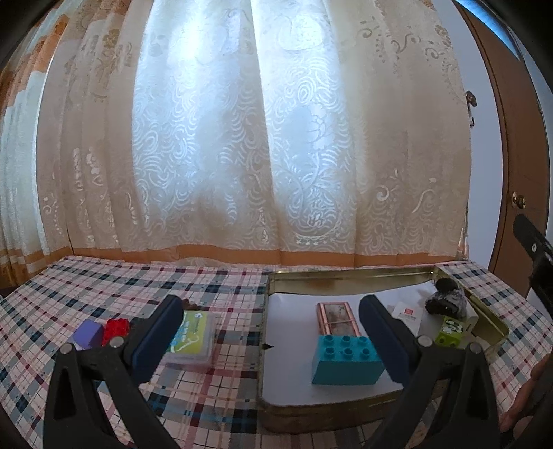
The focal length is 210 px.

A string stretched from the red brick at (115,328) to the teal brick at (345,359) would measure 9.9 inches.
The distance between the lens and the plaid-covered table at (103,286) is 11.9 inches.
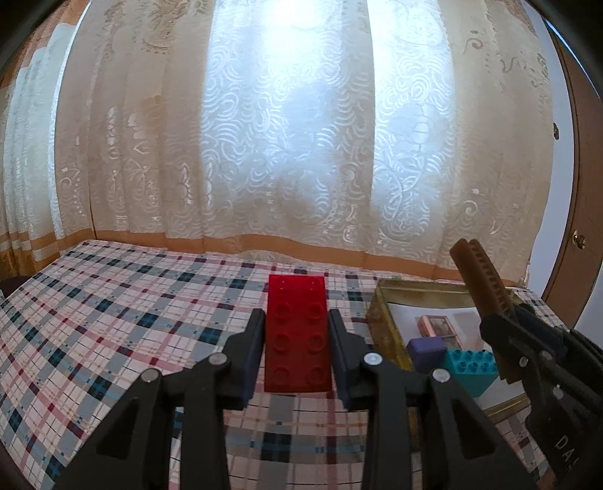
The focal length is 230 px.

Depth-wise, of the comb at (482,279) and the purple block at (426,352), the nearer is the comb.
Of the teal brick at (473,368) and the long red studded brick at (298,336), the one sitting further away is the teal brick.
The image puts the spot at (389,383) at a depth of 2.5 inches.
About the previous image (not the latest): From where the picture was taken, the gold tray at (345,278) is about 11.3 inches away.
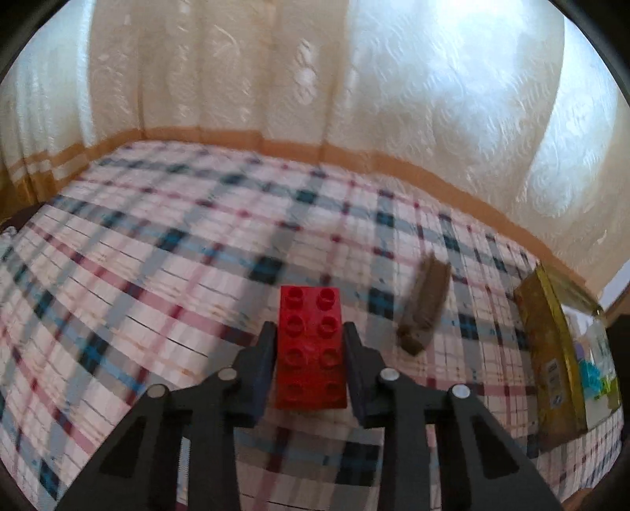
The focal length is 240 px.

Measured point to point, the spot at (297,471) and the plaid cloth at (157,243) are 7.1 inches apart.
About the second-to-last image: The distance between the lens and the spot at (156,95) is 10.3 inches.
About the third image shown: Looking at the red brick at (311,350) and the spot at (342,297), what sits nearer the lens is the red brick at (311,350).
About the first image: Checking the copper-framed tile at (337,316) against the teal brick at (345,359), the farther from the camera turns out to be the copper-framed tile.
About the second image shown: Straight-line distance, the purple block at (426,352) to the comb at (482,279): 3.8 inches.
